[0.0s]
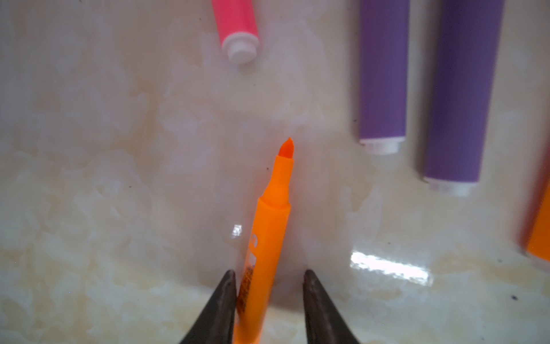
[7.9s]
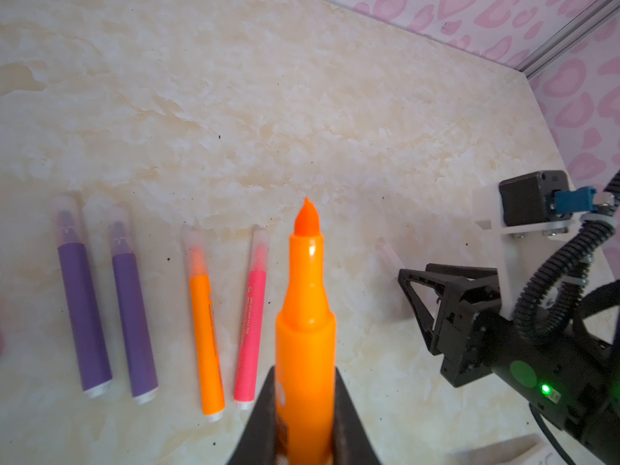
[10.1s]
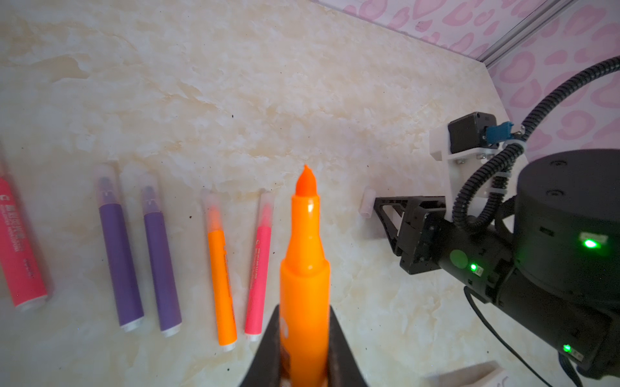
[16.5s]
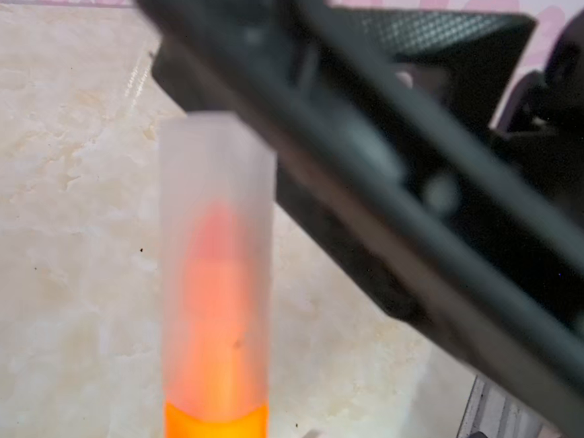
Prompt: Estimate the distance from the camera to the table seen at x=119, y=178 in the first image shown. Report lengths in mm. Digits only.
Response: 100

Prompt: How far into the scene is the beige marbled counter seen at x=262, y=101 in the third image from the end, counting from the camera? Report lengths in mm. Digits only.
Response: 297

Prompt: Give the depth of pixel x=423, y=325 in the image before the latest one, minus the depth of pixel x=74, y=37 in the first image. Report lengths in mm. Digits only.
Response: 186

